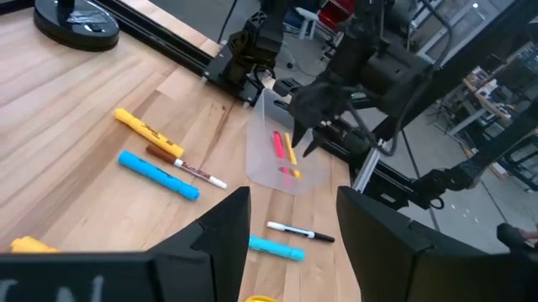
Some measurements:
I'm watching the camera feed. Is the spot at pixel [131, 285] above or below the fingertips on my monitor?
below

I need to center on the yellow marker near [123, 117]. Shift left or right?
left

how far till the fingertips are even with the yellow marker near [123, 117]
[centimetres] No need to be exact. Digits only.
31

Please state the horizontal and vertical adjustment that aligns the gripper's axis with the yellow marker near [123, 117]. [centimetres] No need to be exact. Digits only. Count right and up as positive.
[-24, -3]

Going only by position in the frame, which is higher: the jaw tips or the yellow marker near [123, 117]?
the yellow marker near [123, 117]

